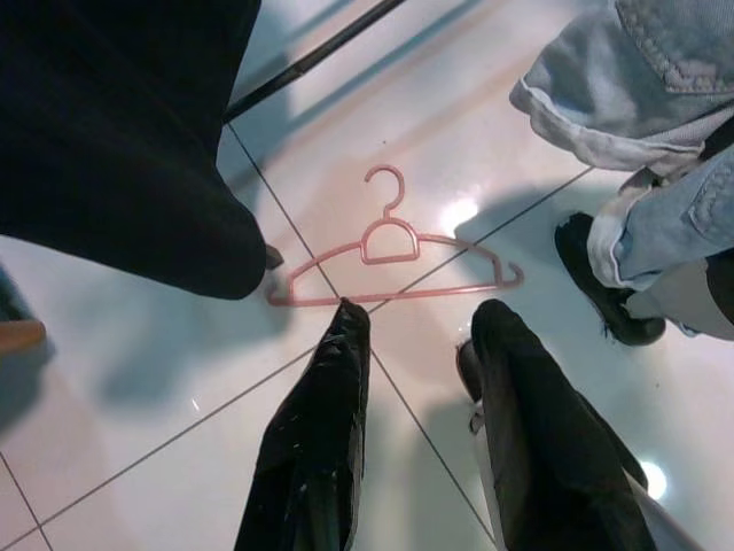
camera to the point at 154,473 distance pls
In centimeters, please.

64.4 centimeters, roughly.

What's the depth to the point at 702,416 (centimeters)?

58.6 centimeters.

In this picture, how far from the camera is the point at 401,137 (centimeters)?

Depth: 67.4 centimeters.

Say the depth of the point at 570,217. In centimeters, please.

Its depth is about 62.1 centimeters.

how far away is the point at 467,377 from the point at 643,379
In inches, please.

Estimated: 9.1 inches.

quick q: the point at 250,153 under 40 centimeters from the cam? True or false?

False

